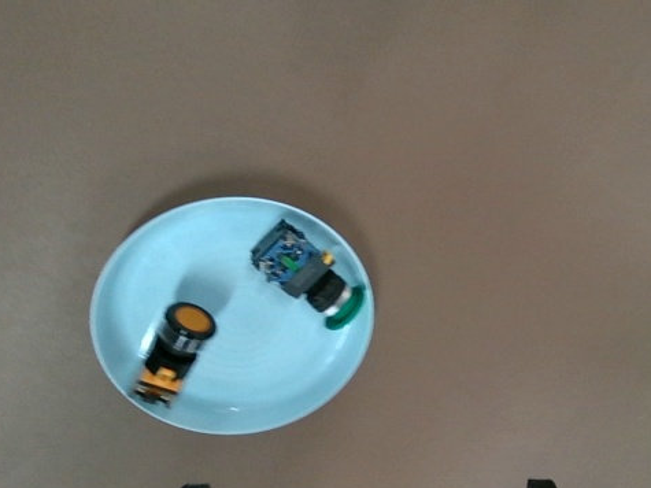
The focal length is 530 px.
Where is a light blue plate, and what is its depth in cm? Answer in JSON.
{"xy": [272, 366], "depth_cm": 41.0}
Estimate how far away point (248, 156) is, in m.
0.34
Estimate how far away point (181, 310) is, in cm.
34.6
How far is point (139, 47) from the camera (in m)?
0.30
